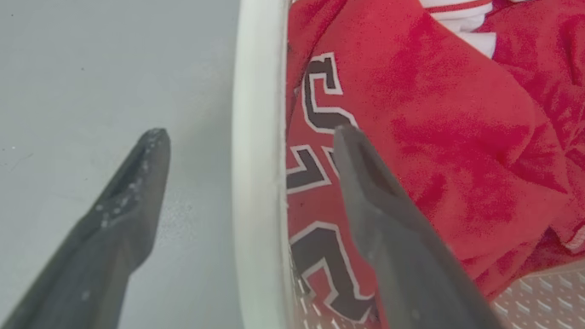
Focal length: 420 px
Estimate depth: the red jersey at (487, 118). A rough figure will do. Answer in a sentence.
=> The depth of the red jersey at (487, 118) is 19 cm.
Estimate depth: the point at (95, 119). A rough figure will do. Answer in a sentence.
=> The depth of the point at (95, 119) is 26 cm.
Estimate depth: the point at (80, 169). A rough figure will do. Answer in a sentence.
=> The depth of the point at (80, 169) is 27 cm.
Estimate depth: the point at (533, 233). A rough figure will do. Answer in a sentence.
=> The depth of the point at (533, 233) is 19 cm.
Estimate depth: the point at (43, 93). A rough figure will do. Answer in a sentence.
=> The depth of the point at (43, 93) is 26 cm.
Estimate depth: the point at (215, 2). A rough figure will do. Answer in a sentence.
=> The depth of the point at (215, 2) is 26 cm.
